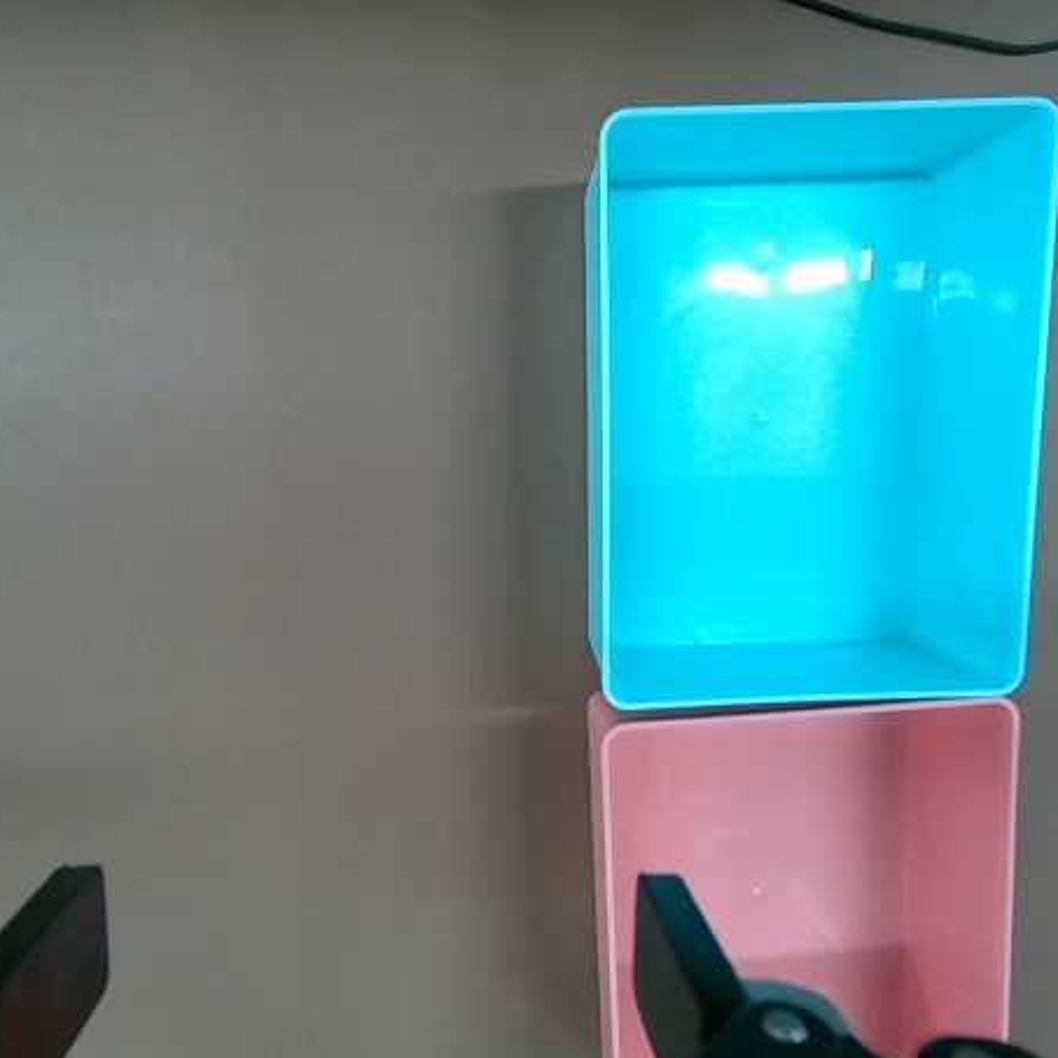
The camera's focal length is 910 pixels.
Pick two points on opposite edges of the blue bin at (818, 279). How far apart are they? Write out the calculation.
Real span ≈ 31.8 cm
Edges: (823, 107), (827, 700)
Span in the image = sqrt((827 - 823)^2 + (700 - 107)^2) = 593 px
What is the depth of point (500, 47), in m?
0.549
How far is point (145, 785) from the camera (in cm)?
61.5
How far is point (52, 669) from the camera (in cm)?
60.3
